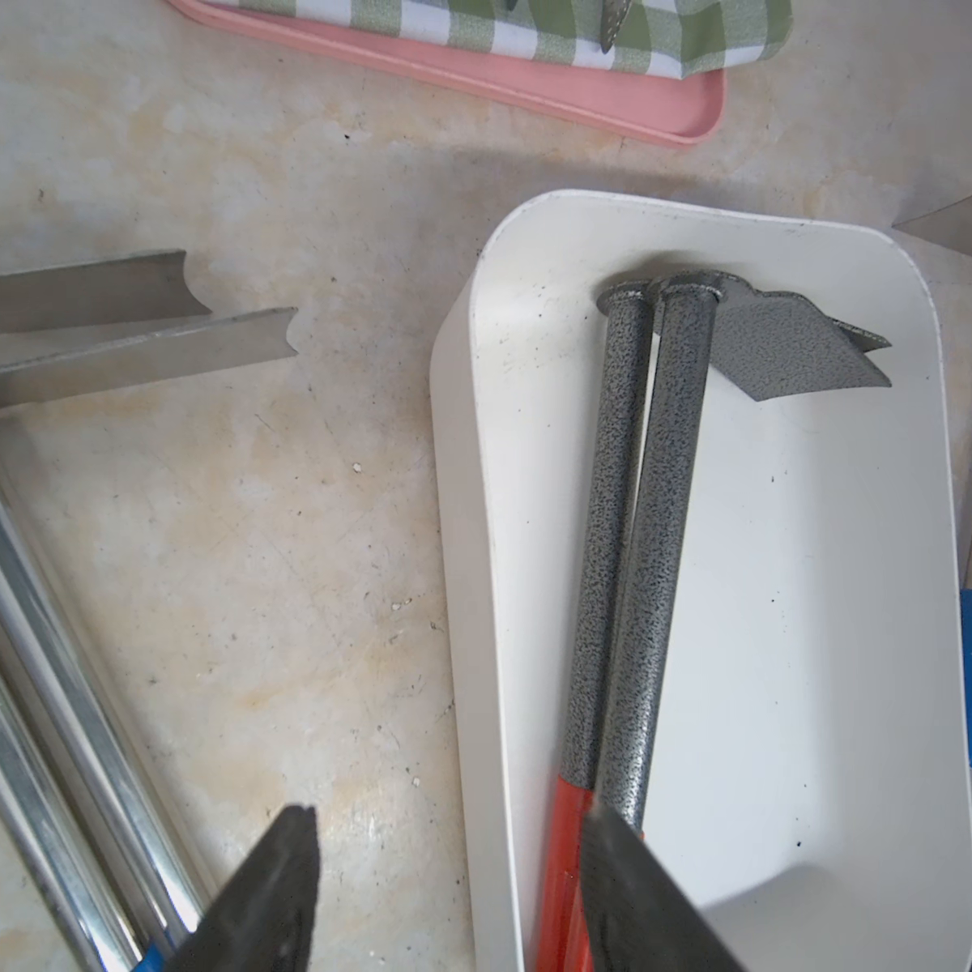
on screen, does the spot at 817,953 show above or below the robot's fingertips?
Below.
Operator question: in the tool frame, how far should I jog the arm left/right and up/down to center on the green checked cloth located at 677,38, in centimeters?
13.9 centimeters right, then 16.7 centimeters up.
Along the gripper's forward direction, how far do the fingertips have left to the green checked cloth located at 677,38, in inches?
Around 12.4 inches.
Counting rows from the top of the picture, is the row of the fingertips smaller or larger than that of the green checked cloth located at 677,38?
Larger.
